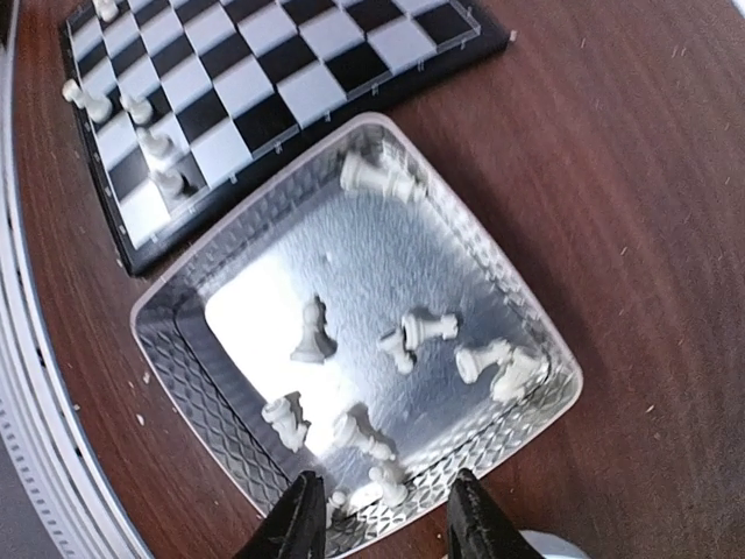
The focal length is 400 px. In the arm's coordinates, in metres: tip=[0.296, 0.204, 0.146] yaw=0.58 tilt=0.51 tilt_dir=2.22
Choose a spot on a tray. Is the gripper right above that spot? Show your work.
Tray: at (218, 325)
Where the gripper would land: (394, 395)
Error right in the picture ≈ -0.104 m
Error up in the picture ≈ 0.040 m
Picture right, in the arm's axes = (cos(yaw), sin(yaw)) = (cos(0.58), sin(0.58)) = (0.836, 0.548)
Picture up, in the arm's axes = (-sin(yaw), cos(yaw)) = (-0.548, 0.836)
Move = error right · picture right + error up · picture up = -0.104 · (0.836, 0.548) + 0.040 · (-0.548, 0.836) = (-0.109, -0.024) m
New position = tip + move = (0.296, 0.204) + (-0.109, -0.024) = (0.187, 0.180) m
Distance to move = √((-0.109)² + (-0.024)²) = 0.112 m
Lined up (within 0.02 m)? 0.112 ≥ 0.02, so no
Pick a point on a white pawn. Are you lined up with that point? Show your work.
White pawn: at (472, 361)
Where the gripper would land: (394, 395)
Error right in the picture ≈ 0.041 m
Error up in the picture ≈ 0.019 m
Picture right, in the arm's axes = (cos(yaw), sin(yaw)) = (cos(0.58), sin(0.58)) = (0.836, 0.548)
Picture up, in the arm's axes = (-sin(yaw), cos(yaw)) = (-0.548, 0.836)
Move = error right · picture right + error up · picture up = 0.041 · (0.836, 0.548) + 0.019 · (-0.548, 0.836) = (0.024, 0.038) m
New position = tip + move = (0.296, 0.204) + (0.024, 0.038) = (0.320, 0.242) m
Distance to move = √(0.024² + 0.038²) = 0.045 m
Lined up (within 0.02 m)? 0.045 ≥ 0.02, so no
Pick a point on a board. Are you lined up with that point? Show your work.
Board: at (247, 80)
Where the gripper would land: (394, 395)
Error right in the picture ≈ -0.085 m
Error up in the picture ≈ 0.188 m
Picture right, in the arm's axes = (cos(yaw), sin(yaw)) = (cos(0.58), sin(0.58)) = (0.836, 0.548)
Picture up, in the arm's axes = (-sin(yaw), cos(yaw)) = (-0.548, 0.836)
Move = error right · picture right + error up · picture up = -0.085 · (0.836, 0.548) + 0.188 · (-0.548, 0.836) = (-0.174, 0.111) m
New position = tip + move = (0.296, 0.204) + (-0.174, 0.111) = (0.122, 0.315) m
Distance to move = √((-0.174)² + 0.111²) = 0.206 m
Lined up (within 0.02 m)? 0.206 ≥ 0.02, so no
